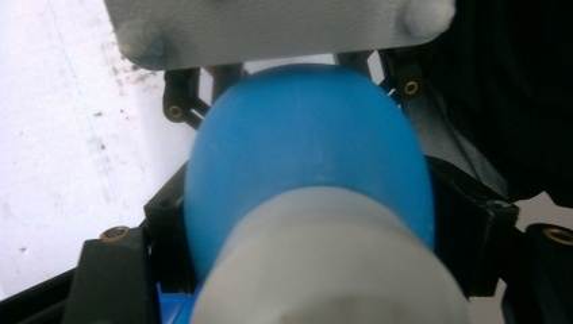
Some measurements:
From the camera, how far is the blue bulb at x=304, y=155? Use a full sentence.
In camera coordinates, the blue bulb at x=304, y=155 has a depth of 67 millimeters.

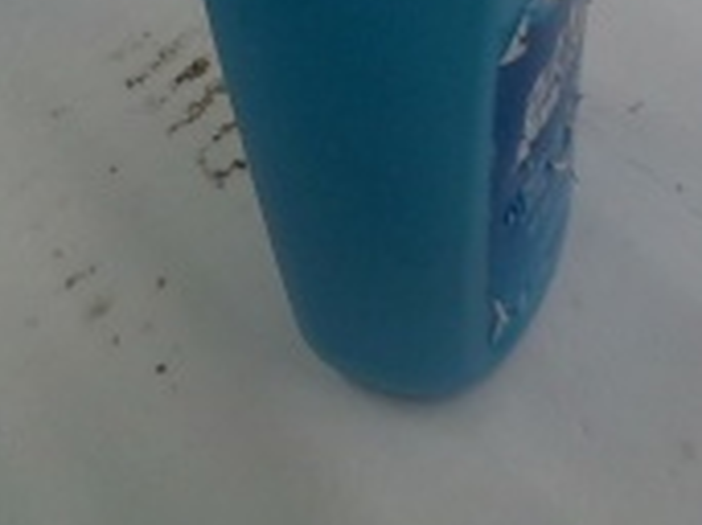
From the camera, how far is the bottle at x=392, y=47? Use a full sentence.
In camera coordinates, the bottle at x=392, y=47 has a depth of 100 millimeters.

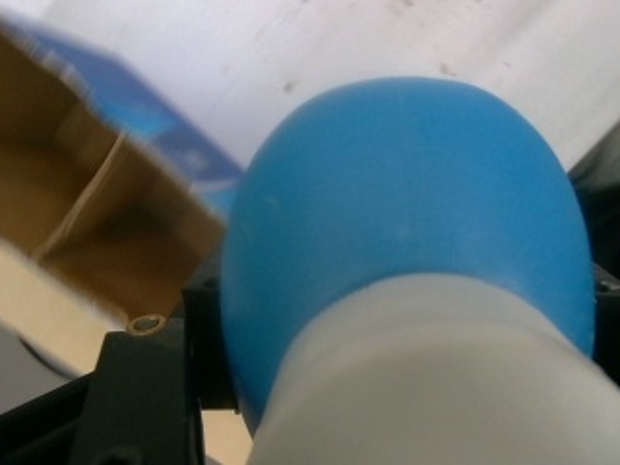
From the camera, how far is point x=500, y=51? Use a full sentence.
In camera coordinates, point x=500, y=51 has a depth of 372 millimeters.

